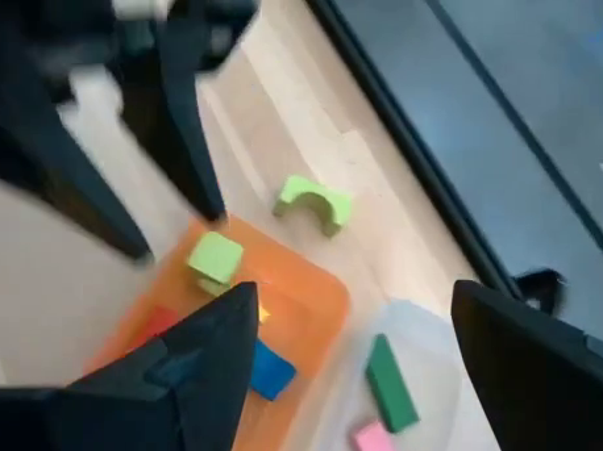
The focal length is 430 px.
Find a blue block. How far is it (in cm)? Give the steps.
Location: (271, 372)
Endpoints: (253, 389), (279, 355)
Apparent span = √((279 − 253)² + (389 − 355)²) = 43 px
Physical span ≈ 3.1 cm
Depth = focal length × physical span / apparent span = 430 × 3.1 / 43 = 31.0 cm
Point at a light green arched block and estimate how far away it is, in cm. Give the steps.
Location: (315, 203)
Endpoints: (279, 191), (347, 220)
Apparent span = √((347 − 279)² + (220 − 191)²) = 74 px
Physical span ≈ 6.3 cm
Depth = focal length × physical span / apparent span = 430 × 6.3 / 74 = 36.6 cm
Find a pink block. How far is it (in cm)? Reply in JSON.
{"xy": [379, 449], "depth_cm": 32.9}
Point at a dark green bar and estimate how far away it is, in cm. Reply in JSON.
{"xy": [390, 383], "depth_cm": 35.0}
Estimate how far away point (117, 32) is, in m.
0.170
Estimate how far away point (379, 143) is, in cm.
44.5
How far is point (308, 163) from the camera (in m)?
0.414
